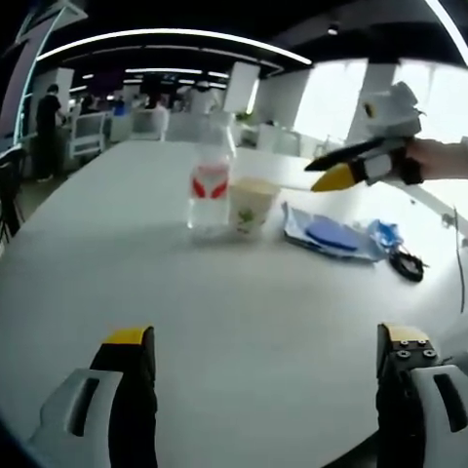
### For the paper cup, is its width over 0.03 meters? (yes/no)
yes

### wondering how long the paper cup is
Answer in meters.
I'd guess 0.09 meters.

